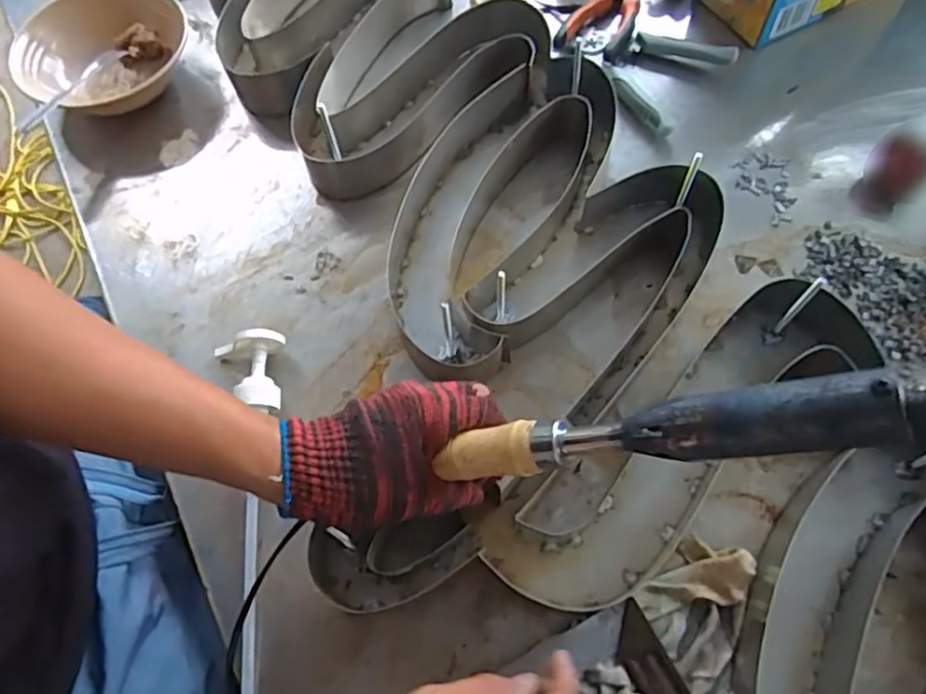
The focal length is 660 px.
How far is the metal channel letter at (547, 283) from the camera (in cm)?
55.8
